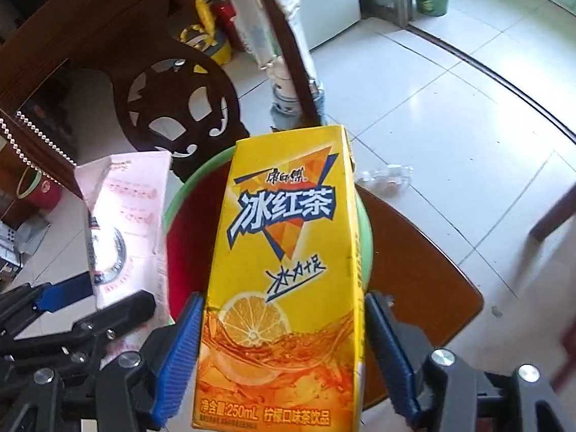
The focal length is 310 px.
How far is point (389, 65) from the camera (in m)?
1.252
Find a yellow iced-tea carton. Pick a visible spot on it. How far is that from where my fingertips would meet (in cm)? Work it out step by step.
Where the fingertips would meet: pixel (289, 303), depth ≈ 12.9 cm
Yellow iced-tea carton: pixel (284, 315), depth ≈ 10.1 cm
Forward = object depth − fingertip depth = 10.1 − 12.9 = -2.8 cm
Right of the fingertips ≈ -0.2 cm
Down from the fingertips ≈ -0.4 cm
Total distance = √(forward² + right² + down²) = √((-2.8)² + (-0.2)² + (-0.4)²) = 2.8 cm
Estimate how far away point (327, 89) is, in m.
1.278
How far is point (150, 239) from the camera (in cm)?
18.2
